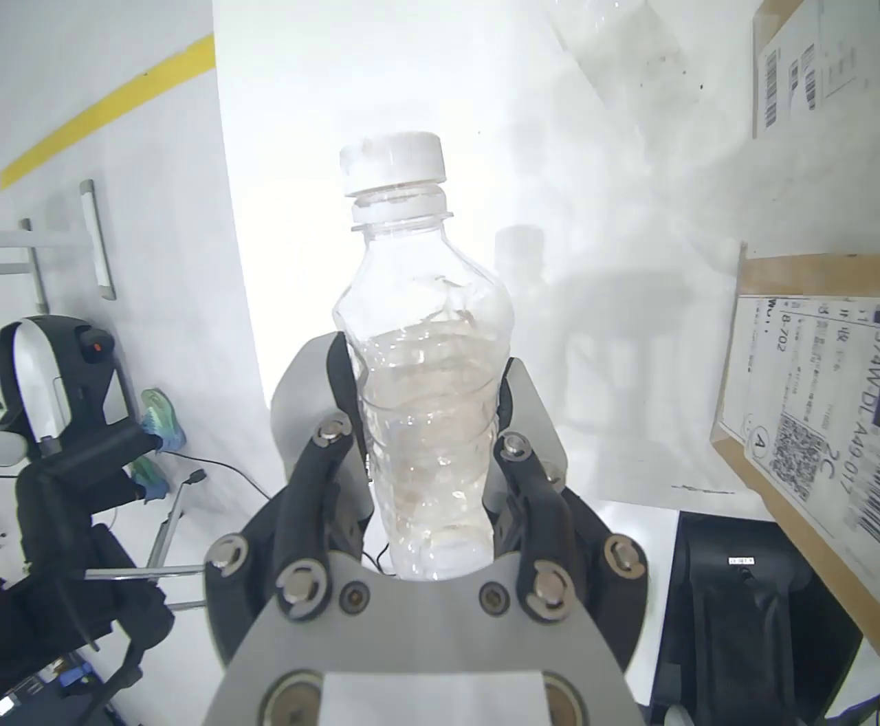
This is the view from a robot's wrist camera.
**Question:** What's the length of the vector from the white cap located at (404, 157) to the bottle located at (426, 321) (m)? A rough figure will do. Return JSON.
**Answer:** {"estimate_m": 0.05}

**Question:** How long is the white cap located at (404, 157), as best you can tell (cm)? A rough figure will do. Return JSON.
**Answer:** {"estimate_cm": 3}

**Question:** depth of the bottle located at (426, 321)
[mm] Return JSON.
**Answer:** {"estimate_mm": 106}

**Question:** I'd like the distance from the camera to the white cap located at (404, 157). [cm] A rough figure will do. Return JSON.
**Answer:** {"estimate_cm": 9}

